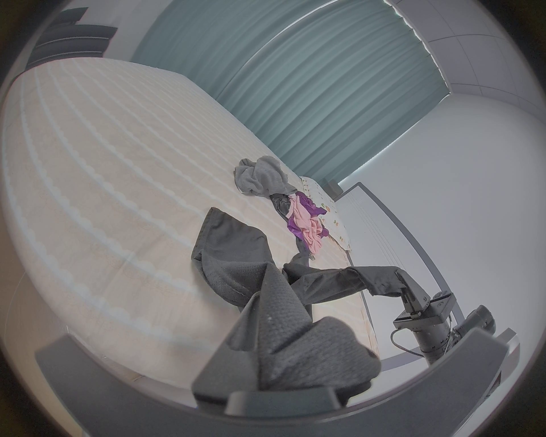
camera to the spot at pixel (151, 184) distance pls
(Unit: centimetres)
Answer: 23.7 centimetres
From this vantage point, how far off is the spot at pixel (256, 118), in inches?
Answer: 54.8 inches
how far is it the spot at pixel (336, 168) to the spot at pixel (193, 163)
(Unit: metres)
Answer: 1.680 metres
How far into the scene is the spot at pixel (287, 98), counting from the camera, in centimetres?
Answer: 124.3 centimetres
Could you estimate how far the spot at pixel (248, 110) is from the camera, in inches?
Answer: 53.0 inches
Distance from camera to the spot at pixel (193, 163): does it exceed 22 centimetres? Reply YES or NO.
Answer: YES
